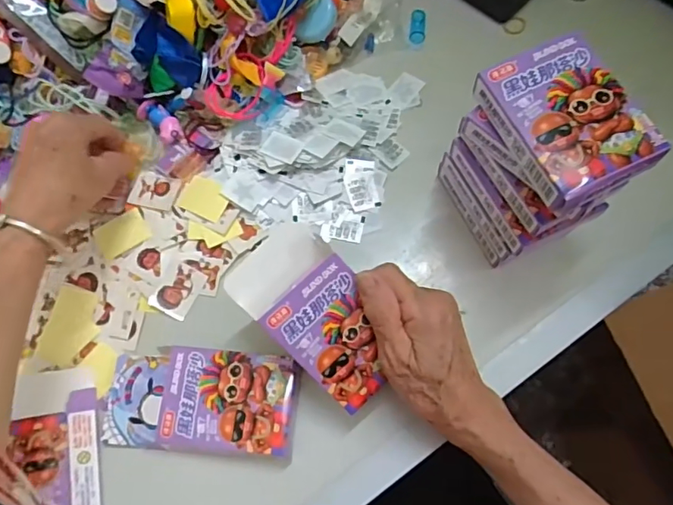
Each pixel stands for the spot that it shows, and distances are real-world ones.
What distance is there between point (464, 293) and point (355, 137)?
6.03 inches

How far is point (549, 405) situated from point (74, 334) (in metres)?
0.86

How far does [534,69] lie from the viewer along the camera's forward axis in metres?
0.30

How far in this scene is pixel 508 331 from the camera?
15.23 inches

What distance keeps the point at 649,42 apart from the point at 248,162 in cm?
37.7

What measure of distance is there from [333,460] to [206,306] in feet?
0.49

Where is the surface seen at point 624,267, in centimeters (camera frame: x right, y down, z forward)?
(21.7, 1.1, 38.8)

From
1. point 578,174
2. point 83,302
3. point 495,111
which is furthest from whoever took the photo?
point 83,302

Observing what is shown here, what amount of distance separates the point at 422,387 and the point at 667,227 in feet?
0.80

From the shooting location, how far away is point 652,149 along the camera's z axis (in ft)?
0.90

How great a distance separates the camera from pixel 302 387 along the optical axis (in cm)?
37.8

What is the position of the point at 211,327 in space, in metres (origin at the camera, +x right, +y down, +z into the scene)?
(-0.095, 0.057, 0.397)

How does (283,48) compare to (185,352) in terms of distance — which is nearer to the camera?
(185,352)

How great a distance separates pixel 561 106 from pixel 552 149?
0.092 feet

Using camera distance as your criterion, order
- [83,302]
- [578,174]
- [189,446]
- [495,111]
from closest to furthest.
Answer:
[578,174] → [495,111] → [189,446] → [83,302]

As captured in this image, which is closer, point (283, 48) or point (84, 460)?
point (84, 460)

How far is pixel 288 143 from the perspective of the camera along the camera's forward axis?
425mm

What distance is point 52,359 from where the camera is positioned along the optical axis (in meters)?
0.40

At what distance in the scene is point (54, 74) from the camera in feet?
1.45

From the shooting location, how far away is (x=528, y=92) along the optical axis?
29.4 cm

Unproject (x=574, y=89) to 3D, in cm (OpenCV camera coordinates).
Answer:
(13.4, -9.2, 29.1)

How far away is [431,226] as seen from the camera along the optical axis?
16.54 inches

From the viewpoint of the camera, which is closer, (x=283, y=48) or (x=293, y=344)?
(x=293, y=344)
